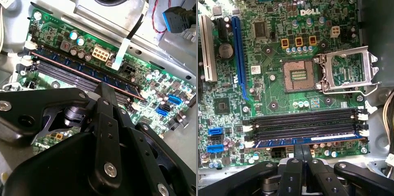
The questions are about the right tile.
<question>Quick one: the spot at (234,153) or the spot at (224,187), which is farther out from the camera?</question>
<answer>The spot at (234,153)</answer>
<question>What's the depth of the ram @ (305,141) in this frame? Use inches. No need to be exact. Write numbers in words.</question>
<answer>Eight inches</answer>
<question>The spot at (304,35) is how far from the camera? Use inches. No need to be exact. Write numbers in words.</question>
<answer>Nine inches</answer>
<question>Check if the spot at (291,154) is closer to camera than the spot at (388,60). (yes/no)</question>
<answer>No</answer>
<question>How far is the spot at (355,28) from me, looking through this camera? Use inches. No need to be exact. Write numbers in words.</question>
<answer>Nine inches</answer>
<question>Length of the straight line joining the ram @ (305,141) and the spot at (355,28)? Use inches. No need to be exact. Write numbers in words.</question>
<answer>Six inches</answer>
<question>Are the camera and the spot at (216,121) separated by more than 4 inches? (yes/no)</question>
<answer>Yes</answer>
